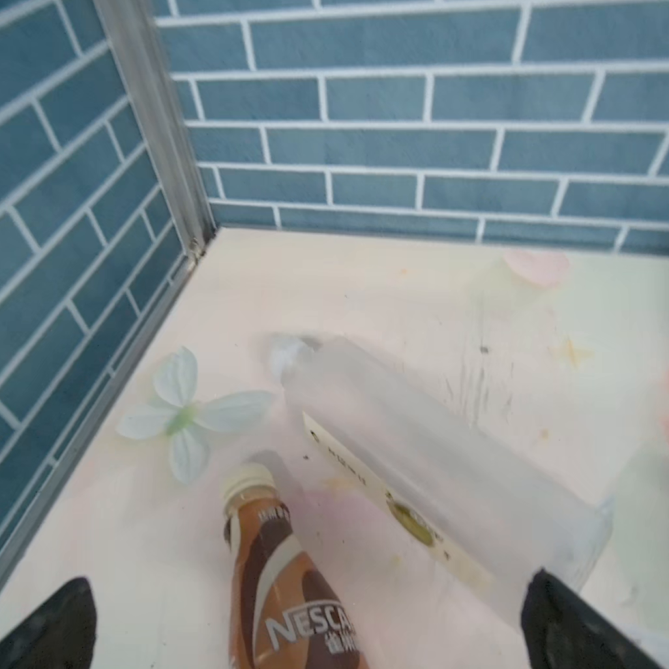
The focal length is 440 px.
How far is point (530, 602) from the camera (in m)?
0.099
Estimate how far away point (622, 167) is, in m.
0.346
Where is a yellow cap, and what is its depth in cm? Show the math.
Position in the image: (252, 475)
Endpoints: (223, 488), (270, 472)
Size in the image = √((270 - 223)² + (488 - 472)²) = 50 px
Real size ≈ 3.0 cm
Depth = focal length × real size / size in the image = 440 × 3.0 / 50 = 26.4 cm
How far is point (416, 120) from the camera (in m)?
0.366
